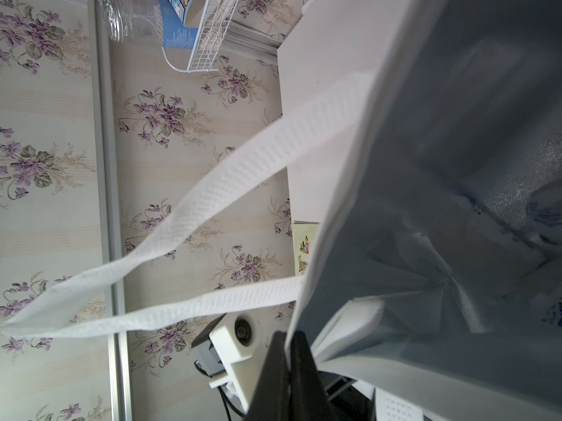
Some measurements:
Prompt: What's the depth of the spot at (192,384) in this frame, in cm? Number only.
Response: 52.2

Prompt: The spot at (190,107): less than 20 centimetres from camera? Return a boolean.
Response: False

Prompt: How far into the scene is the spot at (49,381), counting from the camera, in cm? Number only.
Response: 40.9

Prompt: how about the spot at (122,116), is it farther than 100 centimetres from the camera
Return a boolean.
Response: False

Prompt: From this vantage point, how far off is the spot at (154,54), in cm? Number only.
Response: 52.6

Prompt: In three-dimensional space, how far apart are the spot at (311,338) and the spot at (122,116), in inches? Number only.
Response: 22.0

